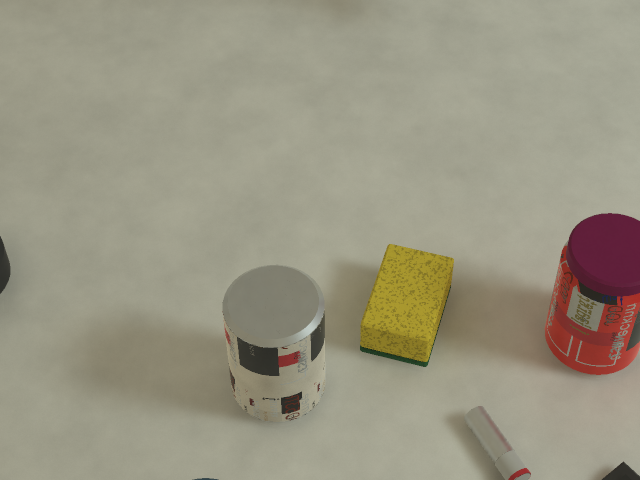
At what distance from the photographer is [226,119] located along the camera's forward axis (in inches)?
46.14

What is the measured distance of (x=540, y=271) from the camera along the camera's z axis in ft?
3.459

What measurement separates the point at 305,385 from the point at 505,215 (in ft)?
0.889

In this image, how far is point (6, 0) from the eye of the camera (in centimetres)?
128.4

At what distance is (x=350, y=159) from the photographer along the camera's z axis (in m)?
1.138

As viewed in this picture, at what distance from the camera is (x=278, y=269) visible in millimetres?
918

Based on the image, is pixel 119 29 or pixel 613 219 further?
pixel 119 29

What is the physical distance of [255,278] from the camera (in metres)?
0.913

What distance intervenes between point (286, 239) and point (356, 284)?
7.7 centimetres

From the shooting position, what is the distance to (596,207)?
109.9cm

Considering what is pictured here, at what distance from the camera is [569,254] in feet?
3.012

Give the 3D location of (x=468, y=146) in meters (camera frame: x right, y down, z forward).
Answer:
(0.137, -0.086, 1.147)

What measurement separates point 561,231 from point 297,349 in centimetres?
30.8

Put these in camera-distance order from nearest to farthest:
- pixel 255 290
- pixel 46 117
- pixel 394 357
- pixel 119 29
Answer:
1. pixel 255 290
2. pixel 394 357
3. pixel 46 117
4. pixel 119 29

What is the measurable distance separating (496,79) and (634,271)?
0.352m

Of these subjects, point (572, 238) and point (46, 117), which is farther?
point (46, 117)

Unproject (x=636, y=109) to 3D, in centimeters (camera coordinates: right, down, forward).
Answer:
(29.8, -12.3, 117.5)
